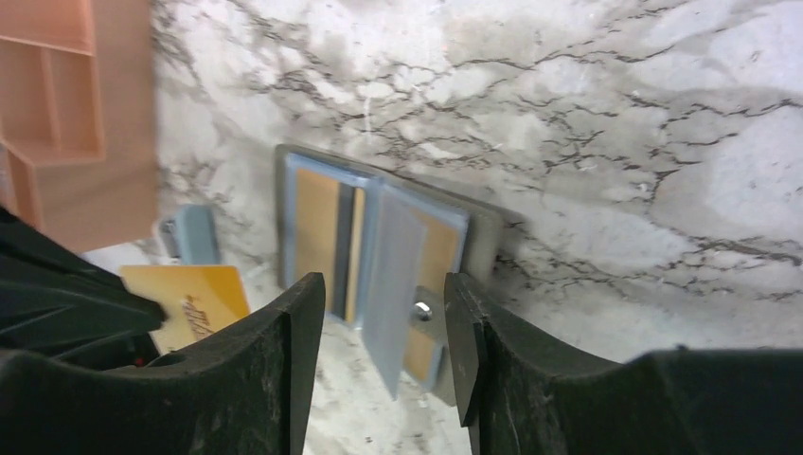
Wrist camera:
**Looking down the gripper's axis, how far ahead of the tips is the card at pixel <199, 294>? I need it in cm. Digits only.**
2.1

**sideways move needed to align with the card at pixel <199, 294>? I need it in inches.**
3.6 to the left

